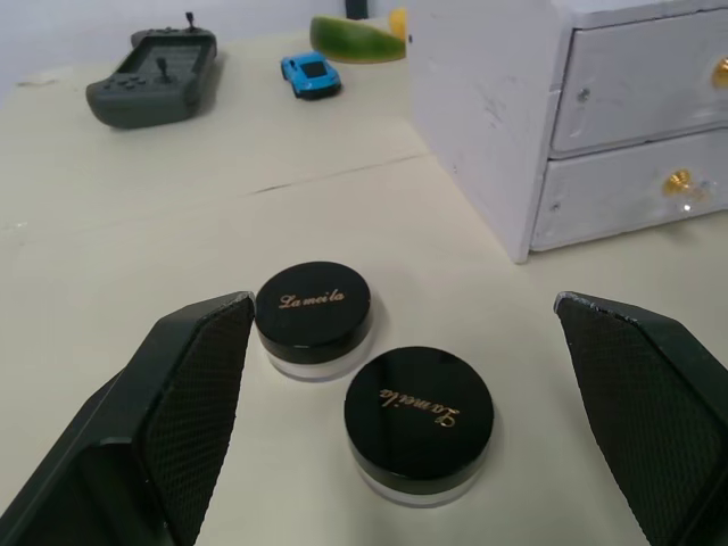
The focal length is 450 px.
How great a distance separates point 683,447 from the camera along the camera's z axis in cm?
6.2

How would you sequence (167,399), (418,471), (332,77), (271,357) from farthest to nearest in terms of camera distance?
(332,77) > (271,357) > (418,471) > (167,399)

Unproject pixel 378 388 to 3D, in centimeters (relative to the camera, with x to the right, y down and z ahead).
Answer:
(0.7, 4.5, 16.5)

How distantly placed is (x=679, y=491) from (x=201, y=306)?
0.270ft

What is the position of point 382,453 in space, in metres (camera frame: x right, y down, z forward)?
(0.007, 0.062, 0.147)

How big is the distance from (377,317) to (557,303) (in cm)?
12.6

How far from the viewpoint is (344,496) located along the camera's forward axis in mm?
163

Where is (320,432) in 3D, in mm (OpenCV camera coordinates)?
(-16, 68, 182)

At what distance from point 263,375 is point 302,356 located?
0.030 meters

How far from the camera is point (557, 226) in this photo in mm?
229

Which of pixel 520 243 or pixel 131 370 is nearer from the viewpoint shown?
pixel 131 370

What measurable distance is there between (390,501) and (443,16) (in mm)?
250

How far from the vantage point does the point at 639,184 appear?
220 mm

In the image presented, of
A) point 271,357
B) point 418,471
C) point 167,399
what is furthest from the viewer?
point 271,357

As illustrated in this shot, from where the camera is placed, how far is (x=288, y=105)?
42.4 cm

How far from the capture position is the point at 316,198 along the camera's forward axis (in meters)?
0.306

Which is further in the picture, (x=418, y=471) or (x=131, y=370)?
(x=418, y=471)

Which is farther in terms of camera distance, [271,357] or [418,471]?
[271,357]

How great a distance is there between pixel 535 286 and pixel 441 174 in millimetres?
120

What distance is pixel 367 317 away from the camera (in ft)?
0.640

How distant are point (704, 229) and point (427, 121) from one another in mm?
189

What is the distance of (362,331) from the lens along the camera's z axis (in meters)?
0.194

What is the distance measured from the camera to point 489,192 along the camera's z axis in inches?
10.10
